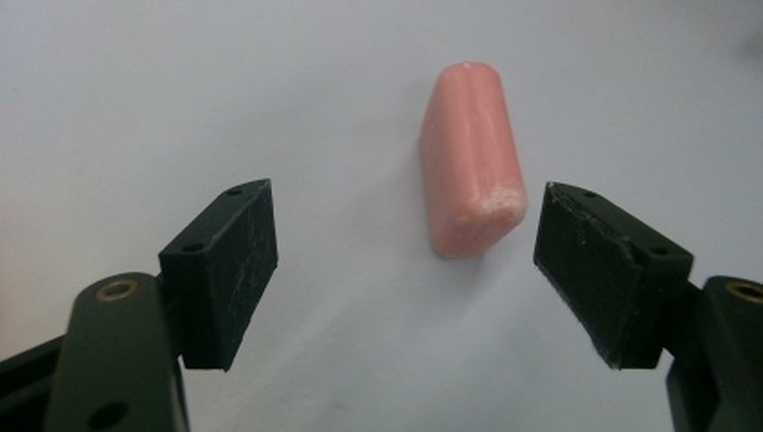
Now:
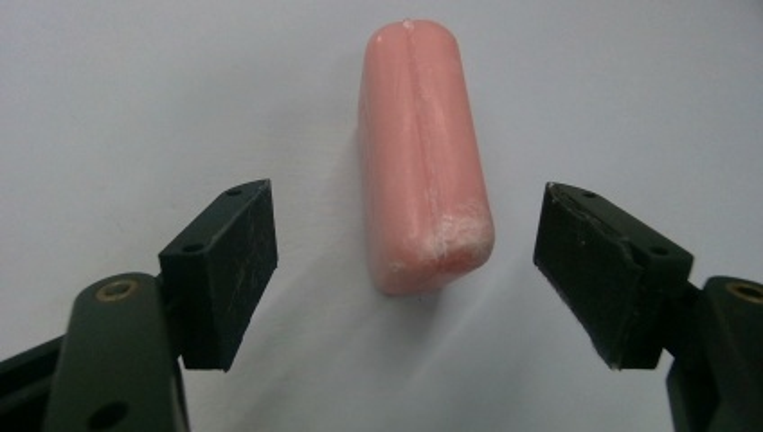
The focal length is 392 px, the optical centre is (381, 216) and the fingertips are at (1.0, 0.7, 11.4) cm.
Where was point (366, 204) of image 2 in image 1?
[428, 191]
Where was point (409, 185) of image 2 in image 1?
[471, 168]
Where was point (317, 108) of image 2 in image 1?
[387, 124]
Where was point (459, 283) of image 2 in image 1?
[497, 251]
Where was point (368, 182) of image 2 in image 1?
[433, 173]
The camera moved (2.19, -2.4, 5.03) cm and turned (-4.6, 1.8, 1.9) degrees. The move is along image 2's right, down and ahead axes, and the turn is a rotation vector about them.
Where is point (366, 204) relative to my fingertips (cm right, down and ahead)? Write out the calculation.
In image 1: (428, 191)
Lens distortion: small
Corrected for the turn = (428, 191) rotated by (4.6, -1.8, -1.9) degrees = (415, 158)
Disparity in x = 415 − 366 = 49 px
Pixels from centre = 415 − 381 = 34 px
Depth = (focal length × move right − pixels from centre × move ahead) ÷ disparity = (392 × 2.19 − 34 × 5.03) ÷ 49 = (858.48 − 171.02) ÷ 49 = 687.46 ÷ 49 = 14.0 cm
Right of the camera = (x − centre x) × depth ÷ focal length = (366 − 381) × 14.0 ÷ 392 = -0.5 cm
Down from the camera = (y − centre y) × depth ÷ focal length = (204 − 216) × 14.0 ÷ 392 = -0.4 cm
Offset = (right, down, depth) − fingertips = (-0.5, -0.4, 14.0) − (1.0, 0.7, 11.4) = (-1.5, -1.1, 2.6) cm
Is that point where the fingertips would close? no
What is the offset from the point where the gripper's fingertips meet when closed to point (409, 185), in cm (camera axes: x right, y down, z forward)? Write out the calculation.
In image 1: (471, 168)
Lens distortion: small
Corrected for the turn = (471, 168) rotated by (4.6, -1.8, -1.9) degrees = (457, 133)
Disparity in y = 133 − 185 = -52 px
Pixels from centre = 133 − 216 = -83 px
Depth = (focal length × move down − pixels from centre × move ahead) ÷ disparity = (392 × (-2.4) − (-83) × 5.03) ÷ (-52) = (-940.8 − (-417.49)) ÷ (-52) = -523.31 ÷ (-52) = 10.1 cm
Right of the camera = (x − centre x) × depth ÷ focal length = (409 − 381) × 10.1 ÷ 392 = 0.7 cm
Down from the camera = (y − centre y) × depth ÷ focal length = (185 − 216) × 10.1 ÷ 392 = -0.8 cm
Offset = (right, down, depth) − fingertips = (0.7, -0.8, 10.1) − (1.0, 0.7, 11.4) = (-0.3, -1.5, -1.3) cm
Is that point where the fingertips would close? no
